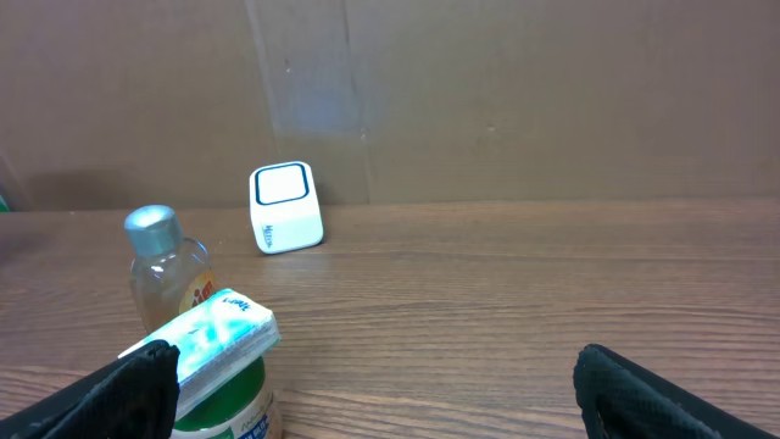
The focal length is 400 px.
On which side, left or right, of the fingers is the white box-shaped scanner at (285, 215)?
left

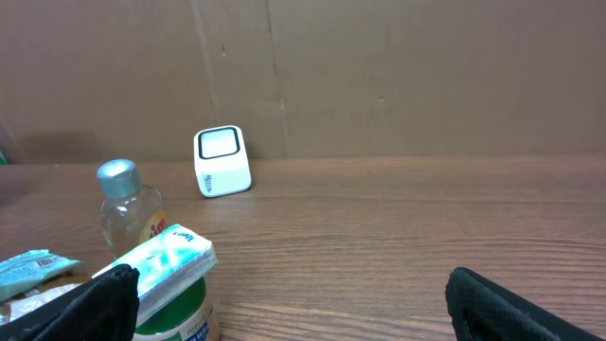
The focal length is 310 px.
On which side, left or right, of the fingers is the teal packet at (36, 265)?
left

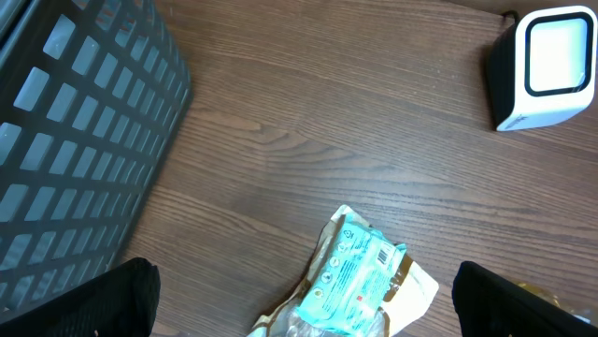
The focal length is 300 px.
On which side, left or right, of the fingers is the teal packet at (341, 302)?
right

